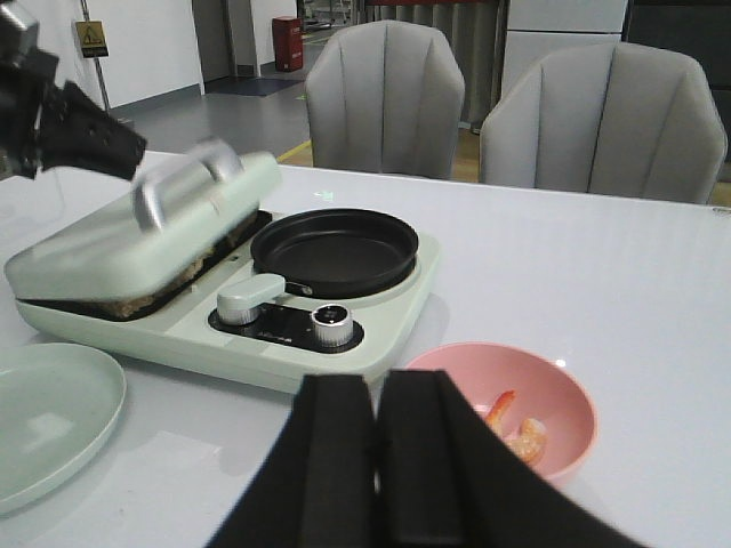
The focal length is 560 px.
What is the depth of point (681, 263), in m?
0.67
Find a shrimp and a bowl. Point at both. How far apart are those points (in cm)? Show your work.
Shrimp: at (529, 444), depth: about 39.4 cm
Bowl: at (486, 370), depth: about 42.9 cm
Offset in the image plane: about 5.0 cm
Depth offset = 42.9 - 39.4 = 3.5 cm
Distance = sqrt(offset in the image plane^2 + depth offset^2) = sqrt(5.0^2 + 3.5^2) = 6.1 cm
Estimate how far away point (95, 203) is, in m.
0.86
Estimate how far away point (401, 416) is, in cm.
9.6
